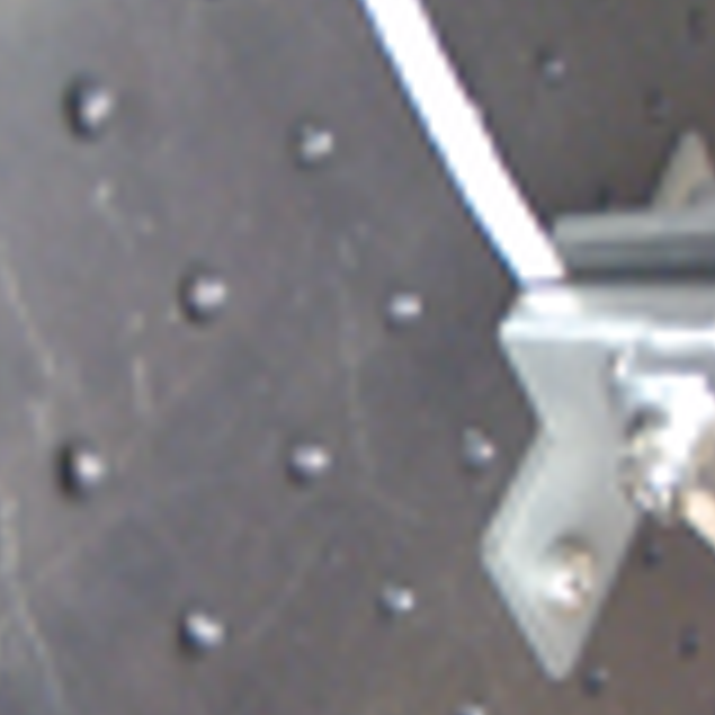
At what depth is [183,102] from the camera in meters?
0.13

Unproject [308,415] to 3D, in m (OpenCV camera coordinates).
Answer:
(-0.008, 0.007, 0.147)

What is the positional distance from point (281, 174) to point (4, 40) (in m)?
0.04

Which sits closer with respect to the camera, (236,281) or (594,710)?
(236,281)

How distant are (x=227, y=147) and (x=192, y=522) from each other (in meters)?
0.04

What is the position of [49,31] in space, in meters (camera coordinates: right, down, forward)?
(-0.042, -0.033, 0.122)

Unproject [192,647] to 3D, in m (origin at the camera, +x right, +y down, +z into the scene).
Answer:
(-0.024, 0.032, 0.135)

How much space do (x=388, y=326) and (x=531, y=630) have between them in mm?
54

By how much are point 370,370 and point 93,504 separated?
0.05 metres

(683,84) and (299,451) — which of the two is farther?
(683,84)

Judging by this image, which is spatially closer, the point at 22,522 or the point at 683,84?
the point at 22,522

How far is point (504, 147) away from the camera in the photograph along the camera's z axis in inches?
6.80

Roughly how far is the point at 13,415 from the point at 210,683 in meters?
0.04

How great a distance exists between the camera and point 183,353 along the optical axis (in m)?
0.13

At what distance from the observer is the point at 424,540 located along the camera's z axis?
0.16m

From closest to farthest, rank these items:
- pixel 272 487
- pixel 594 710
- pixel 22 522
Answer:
pixel 22 522, pixel 272 487, pixel 594 710

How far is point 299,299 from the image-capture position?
146mm

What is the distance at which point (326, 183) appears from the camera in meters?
0.15

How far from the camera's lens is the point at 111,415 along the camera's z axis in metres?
0.13

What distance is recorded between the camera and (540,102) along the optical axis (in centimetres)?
17.8

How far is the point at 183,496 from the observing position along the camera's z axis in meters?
0.13

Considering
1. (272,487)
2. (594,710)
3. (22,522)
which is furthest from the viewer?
(594,710)

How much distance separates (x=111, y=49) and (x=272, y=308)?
38 mm
